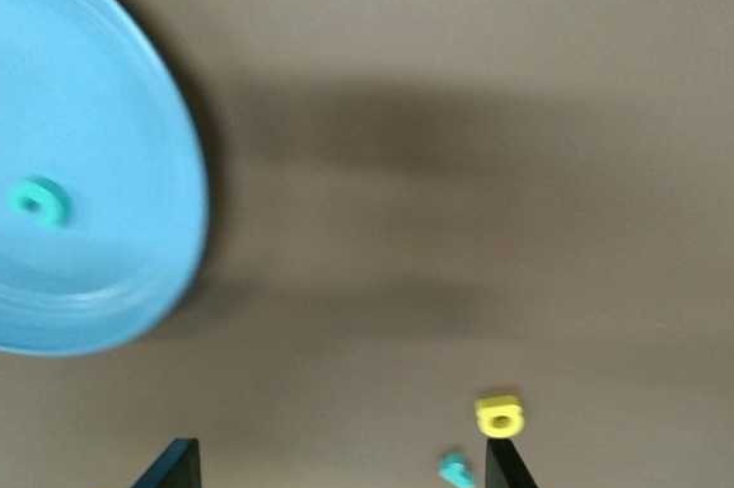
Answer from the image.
- Left/right offset of the blue plate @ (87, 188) with respect to the end effector? No need to be exact.
- left: 5in
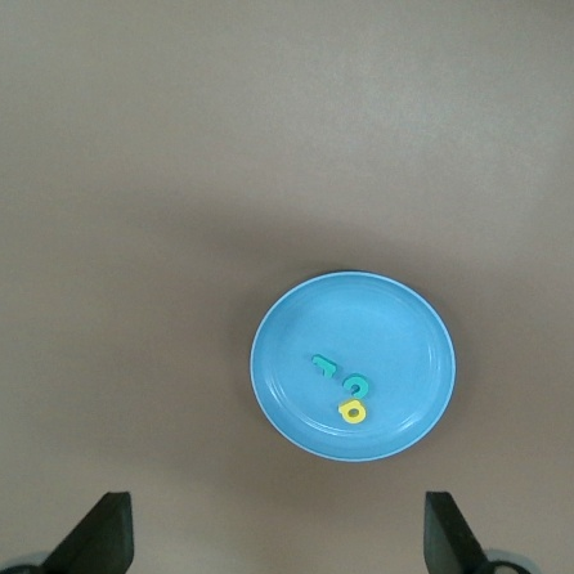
- Left/right offset of the blue plate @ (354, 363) with respect to the end effector? No need to be exact.
- right: 2in
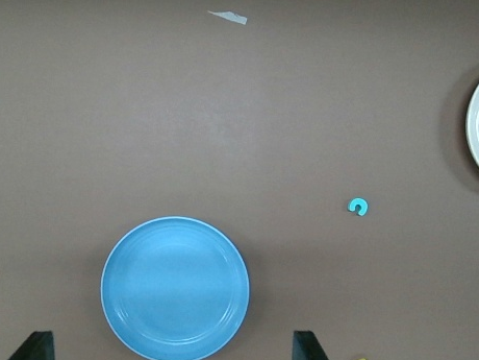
- Left/right offset of the blue plate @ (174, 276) with respect to the end effector? No need to be exact.
- left: 1in
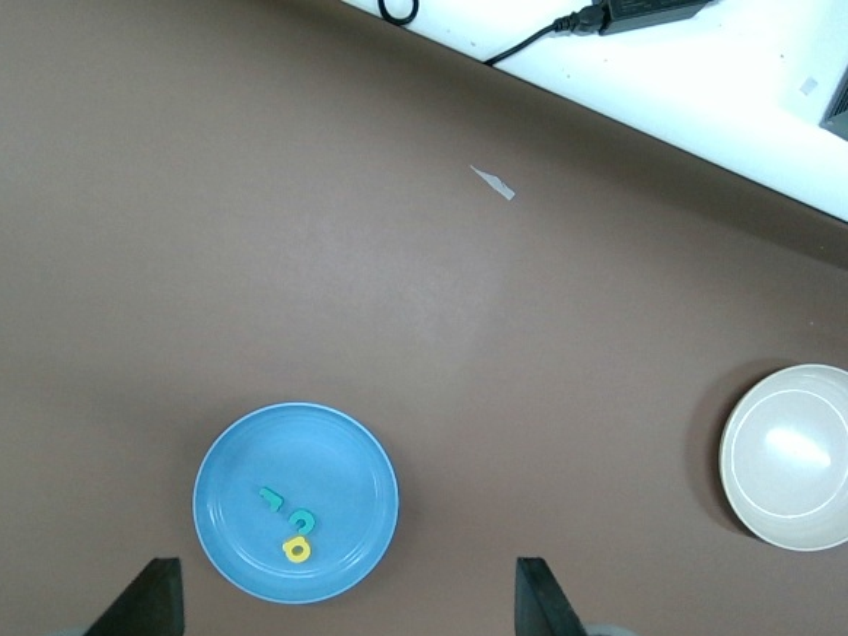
- Left/right offset of the blue plate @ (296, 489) with respect to the end effector? No need to be exact.
- left: 3in
